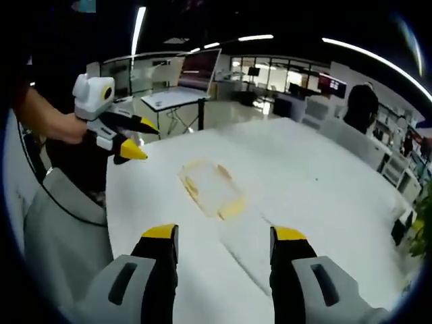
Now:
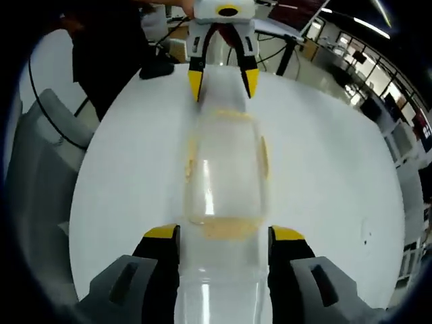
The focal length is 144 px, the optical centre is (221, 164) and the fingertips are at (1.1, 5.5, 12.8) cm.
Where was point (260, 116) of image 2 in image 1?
[209, 157]
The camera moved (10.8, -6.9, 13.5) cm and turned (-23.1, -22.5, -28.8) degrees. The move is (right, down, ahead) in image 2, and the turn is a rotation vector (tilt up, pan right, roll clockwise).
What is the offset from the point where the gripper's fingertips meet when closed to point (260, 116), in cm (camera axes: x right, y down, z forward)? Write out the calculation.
Match in image 1: (209, 157)
Lens distortion: too large to triangulate
Depth ≈ 25.8 cm
Right of the camera ≈ 7.6 cm
Down from the camera ≈ -9.2 cm
From the fingertips = (right, down, depth) - fingertips = (7.6, -9.2, 25.8) - (1.1, 5.5, 12.8) = (6.5, -14.7, 13.0) cm
If I closed now, would that point be between the fingertips? no
